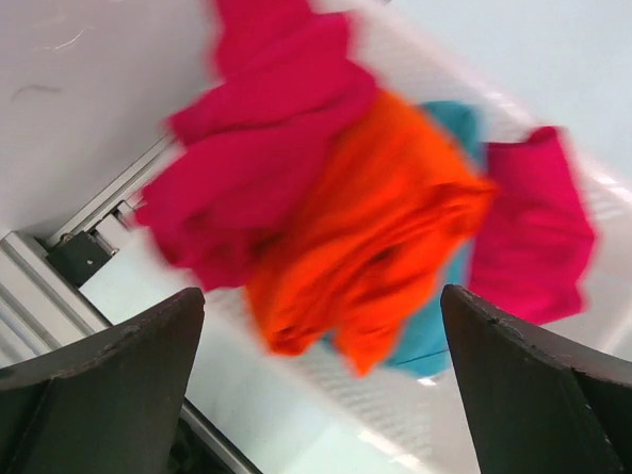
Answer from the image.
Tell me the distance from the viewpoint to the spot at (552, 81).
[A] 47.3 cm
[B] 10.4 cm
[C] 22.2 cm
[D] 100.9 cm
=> [A]
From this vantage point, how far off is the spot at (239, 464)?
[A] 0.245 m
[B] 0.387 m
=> [B]
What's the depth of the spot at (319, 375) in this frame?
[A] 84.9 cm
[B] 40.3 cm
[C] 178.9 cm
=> [B]
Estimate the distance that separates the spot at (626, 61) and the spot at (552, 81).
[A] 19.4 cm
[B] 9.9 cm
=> [B]
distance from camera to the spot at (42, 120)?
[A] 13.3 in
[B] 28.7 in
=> [A]
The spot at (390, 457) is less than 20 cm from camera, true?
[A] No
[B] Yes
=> [A]
